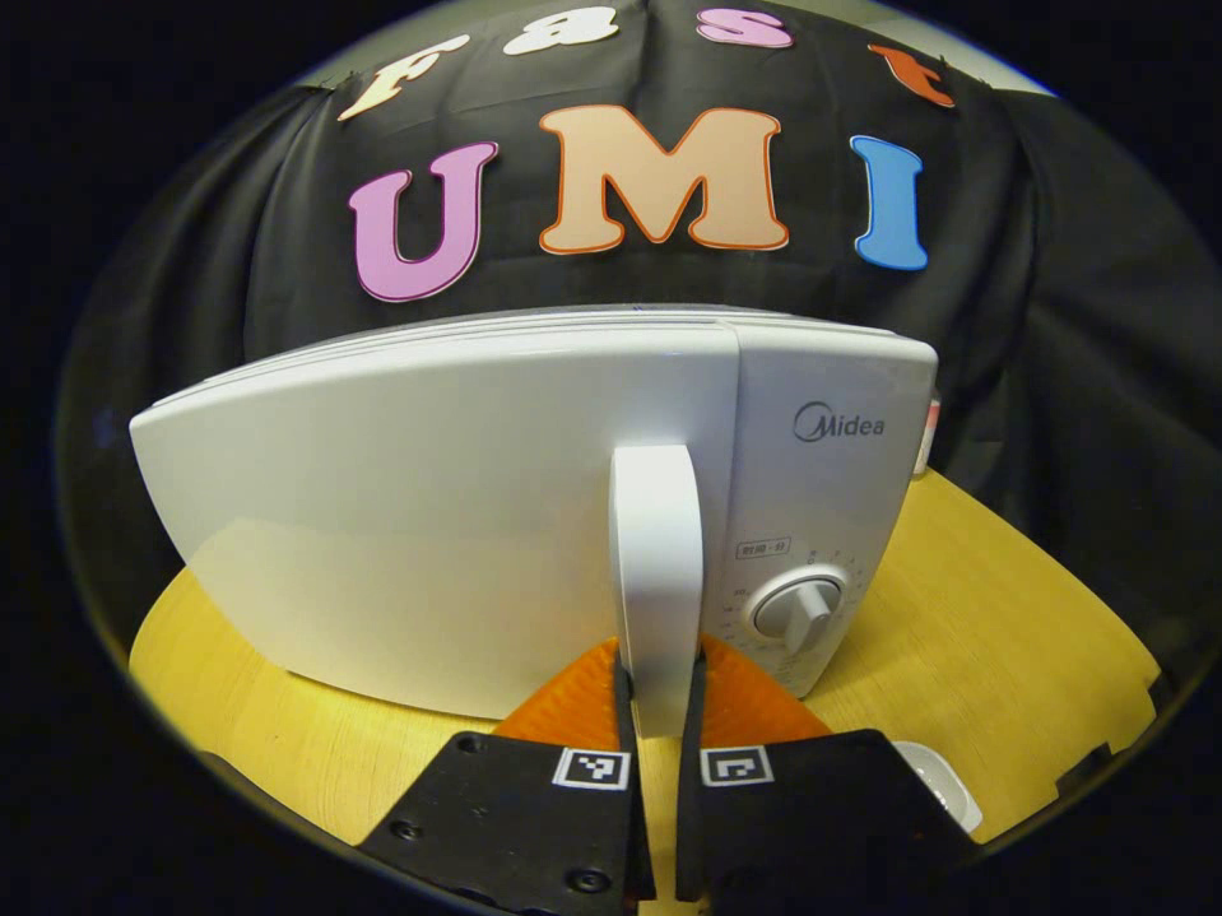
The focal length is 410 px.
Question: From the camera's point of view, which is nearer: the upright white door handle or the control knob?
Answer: The upright white door handle.

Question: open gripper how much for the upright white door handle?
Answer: 20 millimetres.

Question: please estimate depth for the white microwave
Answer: 110 millimetres.

